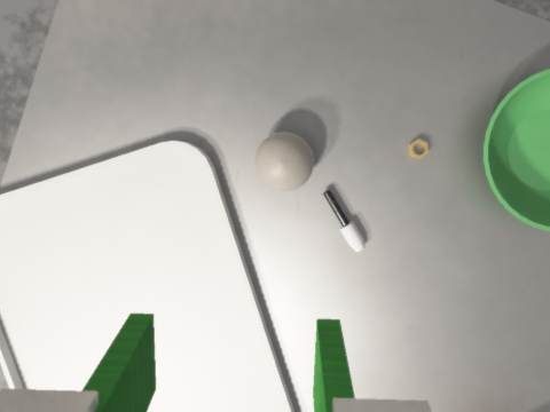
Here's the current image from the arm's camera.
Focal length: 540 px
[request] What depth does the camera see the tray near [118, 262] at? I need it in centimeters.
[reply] ~43 centimetres
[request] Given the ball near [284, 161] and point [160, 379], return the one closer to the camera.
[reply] the ball near [284, 161]
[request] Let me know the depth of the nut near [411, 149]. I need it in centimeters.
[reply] ~39 centimetres
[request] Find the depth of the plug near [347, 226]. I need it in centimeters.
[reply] ~40 centimetres
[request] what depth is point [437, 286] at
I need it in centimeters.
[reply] ~41 centimetres
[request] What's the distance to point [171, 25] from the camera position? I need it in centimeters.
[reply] ~41 centimetres
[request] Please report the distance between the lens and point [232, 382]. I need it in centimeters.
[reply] ~43 centimetres
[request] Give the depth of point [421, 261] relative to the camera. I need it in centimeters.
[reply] ~41 centimetres
